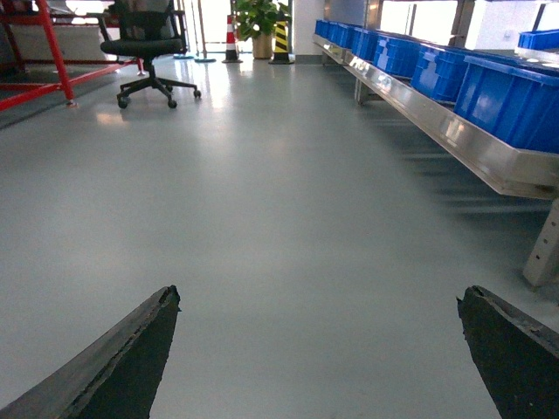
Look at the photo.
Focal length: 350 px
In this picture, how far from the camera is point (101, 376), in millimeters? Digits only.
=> 69
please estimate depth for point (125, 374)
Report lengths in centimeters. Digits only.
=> 7.7
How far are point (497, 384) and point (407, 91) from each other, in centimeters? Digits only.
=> 145.1
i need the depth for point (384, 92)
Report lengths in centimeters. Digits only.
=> 161.3
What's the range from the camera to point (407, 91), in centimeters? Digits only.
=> 136.4
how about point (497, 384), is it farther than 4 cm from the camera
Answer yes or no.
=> yes
